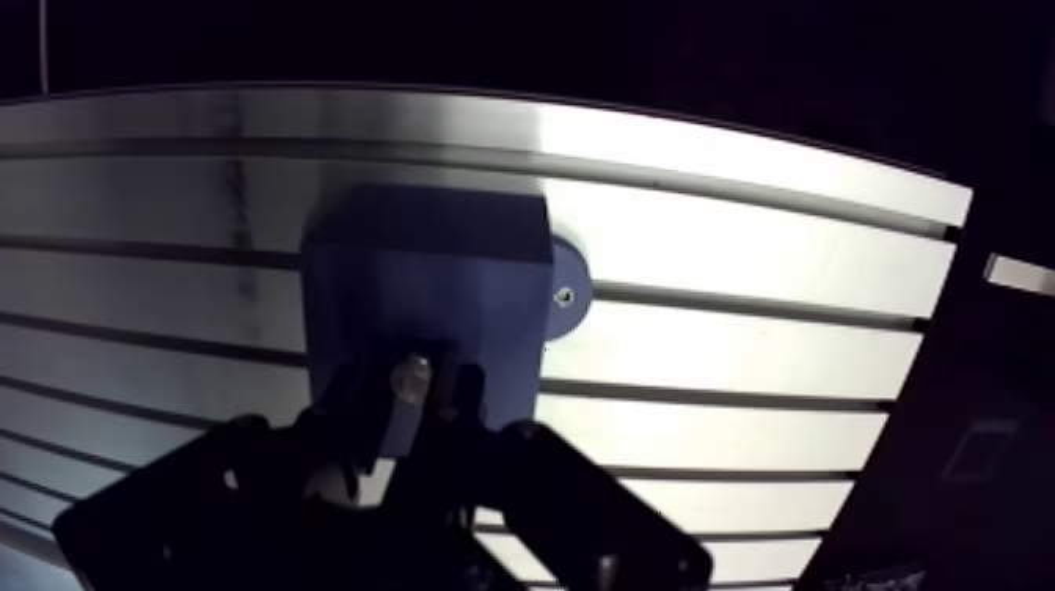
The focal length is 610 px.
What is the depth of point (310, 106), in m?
0.214
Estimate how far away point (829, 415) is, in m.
0.282
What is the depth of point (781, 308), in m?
0.259
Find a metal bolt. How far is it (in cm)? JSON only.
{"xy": [412, 374], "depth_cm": 17.5}
